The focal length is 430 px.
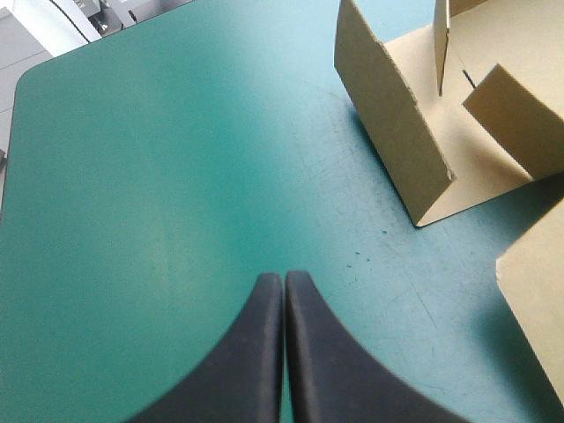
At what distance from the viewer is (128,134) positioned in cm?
51.2

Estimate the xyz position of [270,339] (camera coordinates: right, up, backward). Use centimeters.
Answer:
(-0.2, -2.8, -8.3)

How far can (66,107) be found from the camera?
1.864ft

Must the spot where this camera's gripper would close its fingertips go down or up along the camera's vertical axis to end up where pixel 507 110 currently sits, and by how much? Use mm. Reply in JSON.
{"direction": "up", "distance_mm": 91}

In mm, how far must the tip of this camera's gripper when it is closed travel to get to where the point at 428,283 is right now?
251

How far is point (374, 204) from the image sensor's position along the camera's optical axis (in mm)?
383

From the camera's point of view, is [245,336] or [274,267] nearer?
[245,336]

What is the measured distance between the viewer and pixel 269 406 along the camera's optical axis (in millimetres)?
61

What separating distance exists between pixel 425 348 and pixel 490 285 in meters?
0.07

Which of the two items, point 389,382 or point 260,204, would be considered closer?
point 389,382

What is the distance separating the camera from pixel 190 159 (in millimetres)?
467

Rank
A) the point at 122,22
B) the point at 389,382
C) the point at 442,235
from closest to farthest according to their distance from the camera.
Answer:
the point at 389,382, the point at 442,235, the point at 122,22

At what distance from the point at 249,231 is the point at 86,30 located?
1.45 metres

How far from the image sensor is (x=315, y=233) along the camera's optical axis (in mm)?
385

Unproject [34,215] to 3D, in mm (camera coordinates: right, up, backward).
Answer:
(-270, -29, -488)

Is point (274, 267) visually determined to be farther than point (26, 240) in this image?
No

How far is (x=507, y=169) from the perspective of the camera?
36.4 centimetres

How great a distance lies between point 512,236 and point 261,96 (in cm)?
28.3

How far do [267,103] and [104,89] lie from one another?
0.763 ft

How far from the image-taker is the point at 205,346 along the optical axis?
1.188 feet

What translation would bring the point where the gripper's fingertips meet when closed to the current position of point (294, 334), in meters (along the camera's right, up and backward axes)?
(0.002, 0.003, 0.033)

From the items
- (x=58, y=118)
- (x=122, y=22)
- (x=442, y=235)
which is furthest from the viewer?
(x=122, y=22)

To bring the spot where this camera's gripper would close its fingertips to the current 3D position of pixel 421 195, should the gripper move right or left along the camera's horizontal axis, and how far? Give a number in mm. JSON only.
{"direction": "right", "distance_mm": 108}

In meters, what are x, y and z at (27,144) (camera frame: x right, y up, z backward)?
(-0.315, 0.058, -0.553)

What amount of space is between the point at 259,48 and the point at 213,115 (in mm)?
105

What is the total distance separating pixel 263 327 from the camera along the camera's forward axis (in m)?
0.09

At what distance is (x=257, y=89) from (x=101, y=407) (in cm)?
34.2
